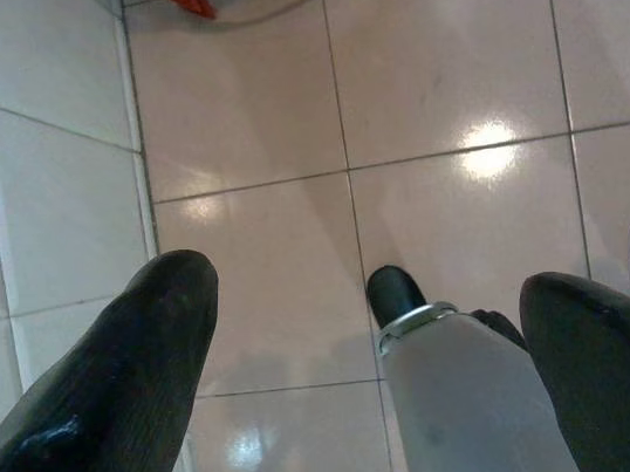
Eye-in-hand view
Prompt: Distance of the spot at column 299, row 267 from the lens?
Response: 66.1cm.

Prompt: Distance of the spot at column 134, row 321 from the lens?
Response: 7.3cm.

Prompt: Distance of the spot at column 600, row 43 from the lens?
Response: 57.6cm.

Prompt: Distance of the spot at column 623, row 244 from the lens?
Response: 57.2cm.

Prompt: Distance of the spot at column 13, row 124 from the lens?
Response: 47.5cm.

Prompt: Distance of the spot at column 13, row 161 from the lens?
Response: 47.0cm.

